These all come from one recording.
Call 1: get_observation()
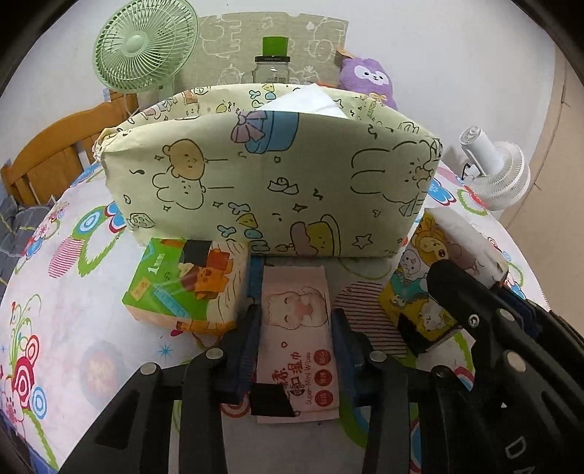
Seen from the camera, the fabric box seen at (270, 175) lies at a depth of 10.3 centimetres.
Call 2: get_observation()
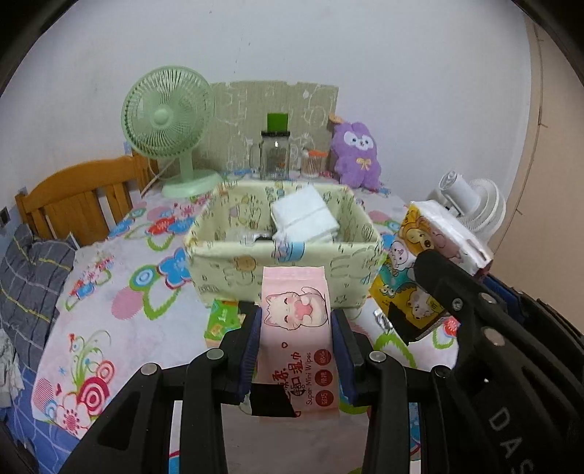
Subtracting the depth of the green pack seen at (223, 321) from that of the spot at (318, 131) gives 39.3 centimetres.
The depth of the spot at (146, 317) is 23.0 centimetres.
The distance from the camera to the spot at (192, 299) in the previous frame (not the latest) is 10.6 centimetres.
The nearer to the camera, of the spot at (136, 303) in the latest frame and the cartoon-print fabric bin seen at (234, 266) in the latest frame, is the cartoon-print fabric bin seen at (234, 266) in the latest frame.
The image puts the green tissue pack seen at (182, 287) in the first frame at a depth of 10.8 centimetres.
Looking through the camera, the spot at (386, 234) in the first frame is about 13.6 centimetres away.
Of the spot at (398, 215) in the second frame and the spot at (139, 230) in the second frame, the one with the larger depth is the spot at (398, 215) in the second frame.
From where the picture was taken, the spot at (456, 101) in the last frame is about 52.6 centimetres away.
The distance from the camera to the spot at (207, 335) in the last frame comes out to 19.9 centimetres.
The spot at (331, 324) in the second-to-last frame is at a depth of 11.4 centimetres.
